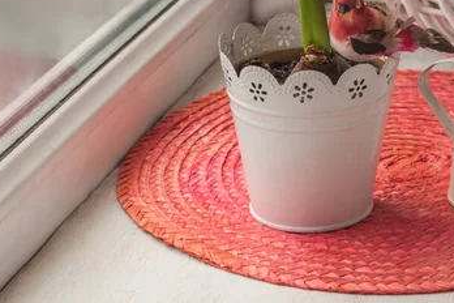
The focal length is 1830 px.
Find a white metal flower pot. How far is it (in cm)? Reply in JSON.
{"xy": [305, 132], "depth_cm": 116.1}
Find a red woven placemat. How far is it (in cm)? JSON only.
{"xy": [399, 221], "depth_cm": 121.0}
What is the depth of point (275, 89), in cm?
115.7
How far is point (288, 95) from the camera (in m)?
1.16
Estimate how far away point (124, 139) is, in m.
1.32
